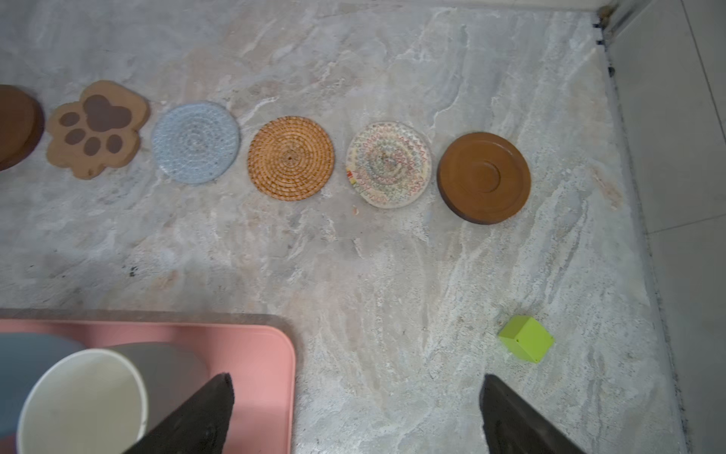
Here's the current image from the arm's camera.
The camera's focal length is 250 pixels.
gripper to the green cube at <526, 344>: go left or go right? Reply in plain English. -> Relative to the gripper, the green cube at <526, 344> is on the right.
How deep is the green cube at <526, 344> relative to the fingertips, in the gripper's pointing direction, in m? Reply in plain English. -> The forward offset of the green cube at <526, 344> from the gripper's fingertips along the gripper's axis is 0.119 metres.
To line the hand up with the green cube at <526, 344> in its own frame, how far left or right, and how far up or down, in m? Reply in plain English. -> To line the gripper up with the green cube at <526, 344> in its own frame, it should move 0.169 metres to the right and 0.107 metres down.
